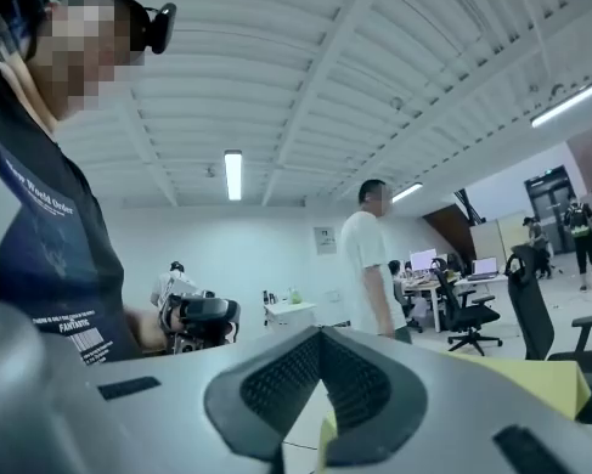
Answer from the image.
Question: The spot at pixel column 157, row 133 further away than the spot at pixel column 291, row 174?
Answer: no

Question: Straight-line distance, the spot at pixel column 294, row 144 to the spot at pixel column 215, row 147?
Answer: 1.11 metres

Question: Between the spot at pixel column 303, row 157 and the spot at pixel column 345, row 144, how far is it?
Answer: 0.70 metres

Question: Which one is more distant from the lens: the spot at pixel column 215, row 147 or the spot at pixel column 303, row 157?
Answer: the spot at pixel column 303, row 157

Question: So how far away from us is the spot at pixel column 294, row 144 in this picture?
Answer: 2.48 metres

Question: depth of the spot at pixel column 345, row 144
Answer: 2.52 metres

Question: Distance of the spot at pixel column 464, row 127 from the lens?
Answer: 1.90 metres

